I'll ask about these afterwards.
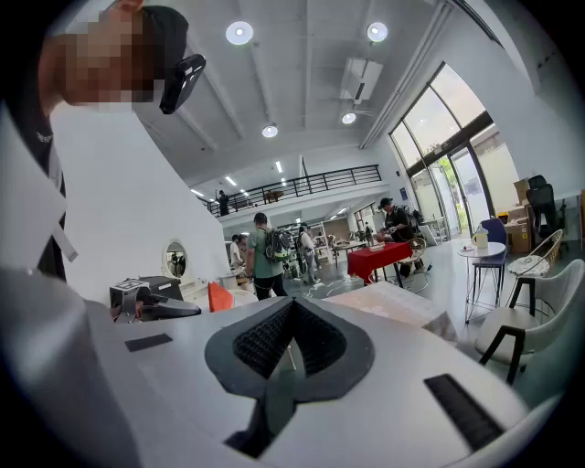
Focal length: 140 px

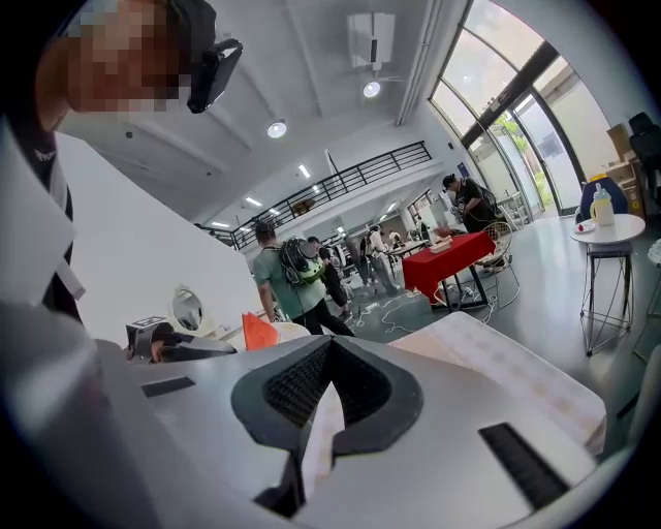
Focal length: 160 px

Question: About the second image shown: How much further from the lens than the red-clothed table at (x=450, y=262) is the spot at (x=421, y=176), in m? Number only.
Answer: 2.94

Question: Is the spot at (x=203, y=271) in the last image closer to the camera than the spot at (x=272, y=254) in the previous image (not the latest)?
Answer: No

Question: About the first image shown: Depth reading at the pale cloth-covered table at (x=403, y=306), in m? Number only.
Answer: 0.58

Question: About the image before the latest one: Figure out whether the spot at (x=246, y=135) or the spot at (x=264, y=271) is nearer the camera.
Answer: spot at (x=264, y=271)

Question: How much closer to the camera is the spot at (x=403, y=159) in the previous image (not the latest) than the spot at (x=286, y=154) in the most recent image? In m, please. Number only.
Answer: 1.00

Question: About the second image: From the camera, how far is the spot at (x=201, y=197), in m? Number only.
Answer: 5.30

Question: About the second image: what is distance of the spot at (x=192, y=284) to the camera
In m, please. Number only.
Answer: 1.80

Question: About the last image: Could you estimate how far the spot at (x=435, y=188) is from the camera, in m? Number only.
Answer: 4.74

